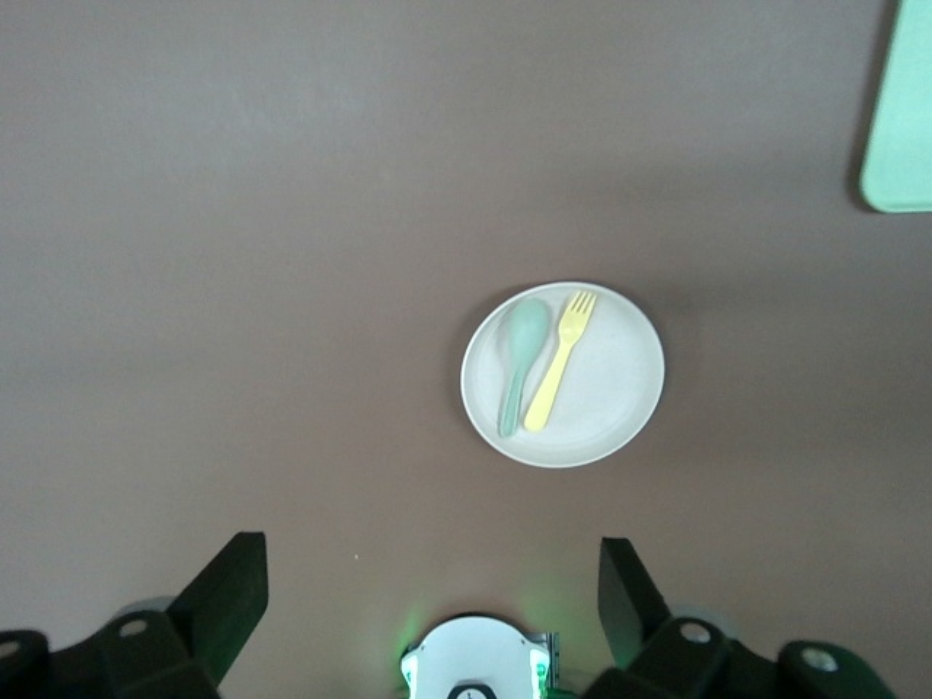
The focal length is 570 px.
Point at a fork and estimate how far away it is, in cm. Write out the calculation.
Pixel: (577, 313)
Edges: (528, 430), (586, 291)
Apparent size = sqrt((586 - 528)^2 + (430 - 291)^2) = 151 px
Actual size ≈ 15.6 cm
Depth = focal length * actual size / apparent size = 570 * 15.6 / 151 = 58.9 cm
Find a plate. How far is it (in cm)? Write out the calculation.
Pixel: (606, 401)
Edges: (460, 375), (663, 375)
Apparent size = 663 - 460 = 203 px
Actual size ≈ 20.2 cm
Depth = focal length * actual size / apparent size = 570 * 20.2 / 203 = 56.7 cm
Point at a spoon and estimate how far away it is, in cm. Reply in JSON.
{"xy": [529, 319], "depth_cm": 53.9}
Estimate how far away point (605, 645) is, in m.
0.714
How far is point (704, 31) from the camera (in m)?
0.466
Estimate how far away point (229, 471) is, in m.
0.622
